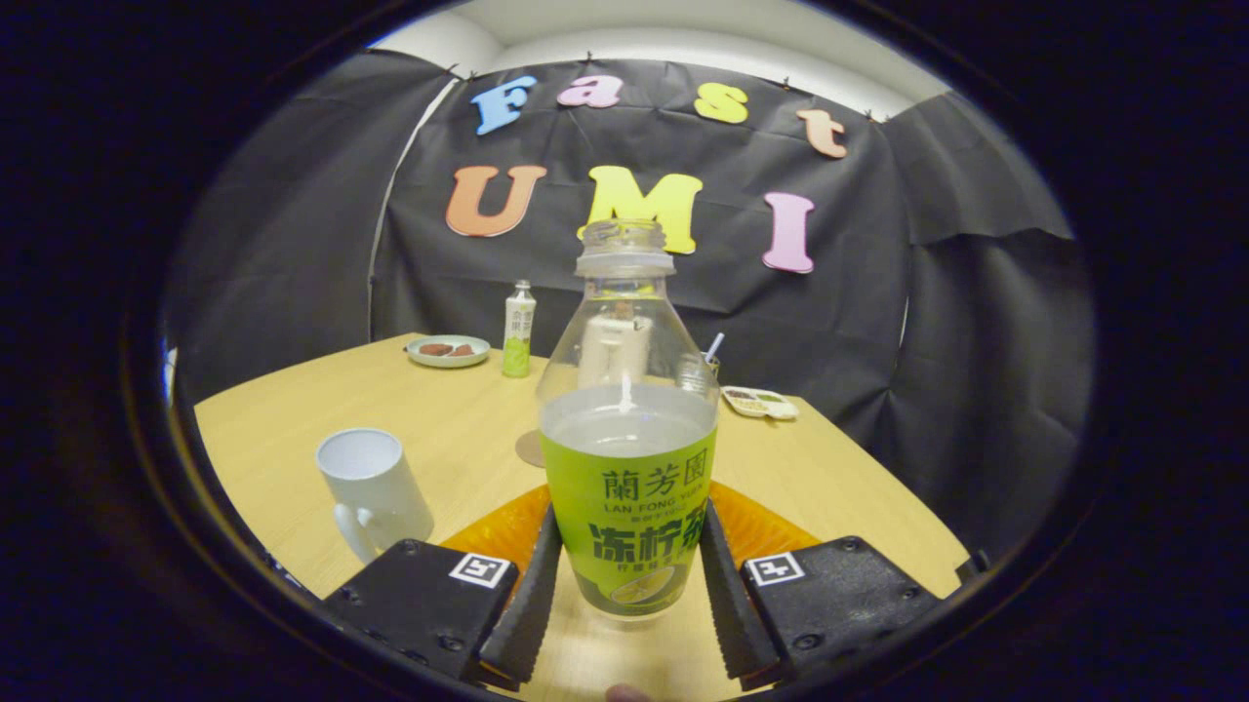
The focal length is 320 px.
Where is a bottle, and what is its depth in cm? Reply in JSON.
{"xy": [626, 391], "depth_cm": 9.1}
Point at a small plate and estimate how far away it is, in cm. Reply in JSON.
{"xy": [444, 362], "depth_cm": 60.1}
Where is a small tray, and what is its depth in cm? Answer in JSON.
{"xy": [756, 403], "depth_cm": 58.7}
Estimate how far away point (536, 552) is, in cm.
8.2
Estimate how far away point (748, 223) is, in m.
0.752
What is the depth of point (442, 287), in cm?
81.6
